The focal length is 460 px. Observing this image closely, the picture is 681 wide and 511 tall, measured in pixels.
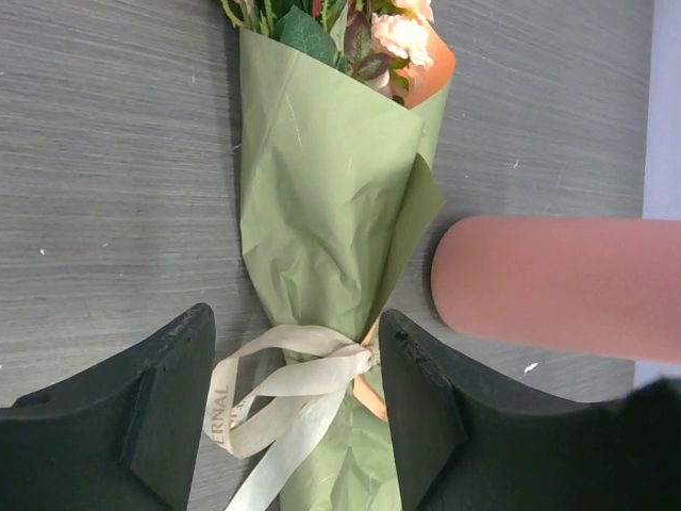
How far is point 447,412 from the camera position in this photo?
0.078 meters

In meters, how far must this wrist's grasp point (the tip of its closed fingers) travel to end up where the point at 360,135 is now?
0.193

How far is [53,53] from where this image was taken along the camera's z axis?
26.7 centimetres

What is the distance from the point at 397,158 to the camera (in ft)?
1.073

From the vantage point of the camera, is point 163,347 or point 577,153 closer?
point 163,347

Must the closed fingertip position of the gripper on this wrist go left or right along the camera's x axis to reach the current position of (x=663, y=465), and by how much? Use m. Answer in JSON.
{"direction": "right", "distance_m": 0.041}

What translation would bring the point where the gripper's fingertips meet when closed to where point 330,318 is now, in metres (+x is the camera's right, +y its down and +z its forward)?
(0.007, 0.028, 0.190)

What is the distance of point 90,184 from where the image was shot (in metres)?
0.282

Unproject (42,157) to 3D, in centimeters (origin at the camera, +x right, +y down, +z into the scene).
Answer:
(-18.3, -6.0, 26.5)

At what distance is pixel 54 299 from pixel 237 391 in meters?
0.147

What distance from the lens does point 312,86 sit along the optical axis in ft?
0.979

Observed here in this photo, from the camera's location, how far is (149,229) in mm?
305

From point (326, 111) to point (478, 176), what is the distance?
10.20 inches

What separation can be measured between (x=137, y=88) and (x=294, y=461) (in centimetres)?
28.4

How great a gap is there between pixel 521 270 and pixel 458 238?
7.5 cm

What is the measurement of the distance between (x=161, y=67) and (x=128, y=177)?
0.262 ft

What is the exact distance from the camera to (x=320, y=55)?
0.302 m

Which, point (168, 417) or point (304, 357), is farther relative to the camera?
point (304, 357)

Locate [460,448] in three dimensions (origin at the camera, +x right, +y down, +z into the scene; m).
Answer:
(0.018, 0.030, 0.073)

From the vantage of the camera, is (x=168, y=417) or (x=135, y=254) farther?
(x=135, y=254)

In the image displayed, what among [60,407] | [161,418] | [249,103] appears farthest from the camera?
[249,103]

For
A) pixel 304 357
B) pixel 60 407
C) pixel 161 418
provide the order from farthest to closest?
pixel 304 357, pixel 161 418, pixel 60 407

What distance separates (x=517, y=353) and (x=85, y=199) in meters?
0.494

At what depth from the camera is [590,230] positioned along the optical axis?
1.218ft

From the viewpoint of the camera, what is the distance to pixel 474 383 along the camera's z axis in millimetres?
82

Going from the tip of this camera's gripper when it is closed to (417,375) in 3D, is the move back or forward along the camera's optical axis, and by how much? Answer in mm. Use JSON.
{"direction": "back", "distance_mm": 53}

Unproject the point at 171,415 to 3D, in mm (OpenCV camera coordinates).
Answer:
(-36, 34, 95)
